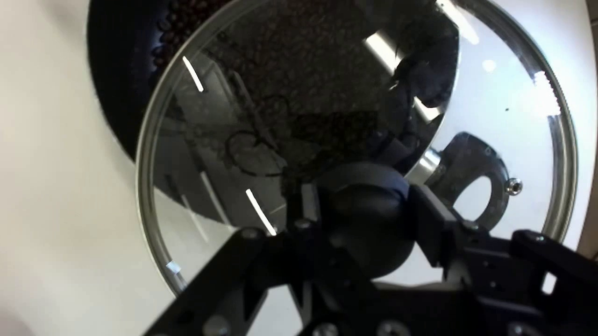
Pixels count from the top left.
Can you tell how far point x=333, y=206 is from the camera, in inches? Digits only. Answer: 6.3
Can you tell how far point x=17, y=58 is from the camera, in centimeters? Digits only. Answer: 30.4
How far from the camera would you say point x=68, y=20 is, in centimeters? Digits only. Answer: 30.5
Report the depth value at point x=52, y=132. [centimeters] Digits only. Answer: 31.3
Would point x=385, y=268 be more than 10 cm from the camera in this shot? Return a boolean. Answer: true
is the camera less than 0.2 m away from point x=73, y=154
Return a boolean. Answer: false
